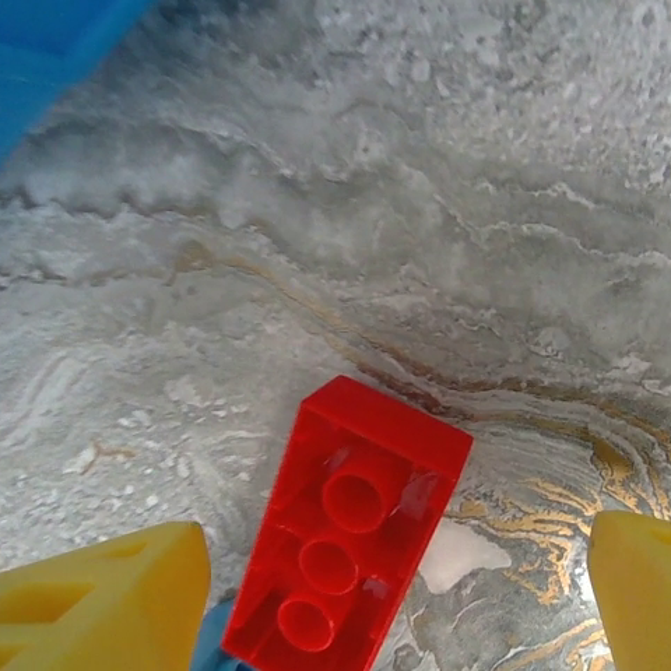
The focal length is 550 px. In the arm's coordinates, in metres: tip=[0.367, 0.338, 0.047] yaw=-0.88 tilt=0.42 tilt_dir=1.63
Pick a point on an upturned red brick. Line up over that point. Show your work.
Upturned red brick: pixel (347, 524)
Where the gripper would land: (417, 511)
Gap right in the image: about -0.014 m
Gap up in the image: about -0.003 m
Image right, in the arm's axes = (cos(yaw), sin(yaw)) = (cos(-0.88), sin(-0.88)) = (0.637, -0.771)
Image up, in the arm's axes = (-sin(yaw), cos(yaw)) = (0.771, 0.637)
Move = gap right * image right + gap up * image up = -0.014 * (0.637, -0.771) + (-0.003) * (0.771, 0.637) = (-0.011, 0.009) m
Target = tip + move = (0.367, 0.338) + (-0.011, 0.009) = (0.356, 0.347) m
Length of the move = sqrt((-0.011)^2 + 0.009^2) = 0.014 m
Lined up before moving (within 0.02 m)? 0.014 < 0.02, so yes
